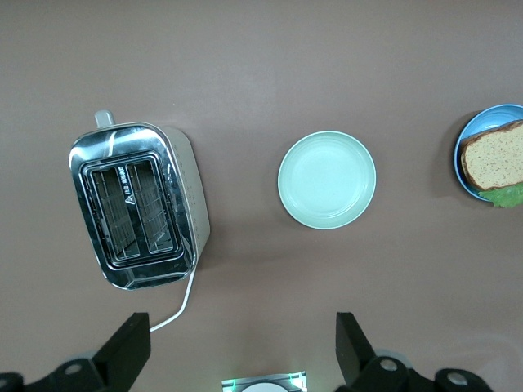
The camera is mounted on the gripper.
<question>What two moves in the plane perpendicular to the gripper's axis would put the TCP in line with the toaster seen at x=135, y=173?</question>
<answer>It's 18.1cm left and 7.4cm up.</answer>
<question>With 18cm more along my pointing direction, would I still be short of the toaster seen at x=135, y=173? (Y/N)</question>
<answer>Y</answer>
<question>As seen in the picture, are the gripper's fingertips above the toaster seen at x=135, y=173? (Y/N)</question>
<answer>N.</answer>
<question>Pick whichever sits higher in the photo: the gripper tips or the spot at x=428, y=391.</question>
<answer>The gripper tips are higher in the photo.</answer>
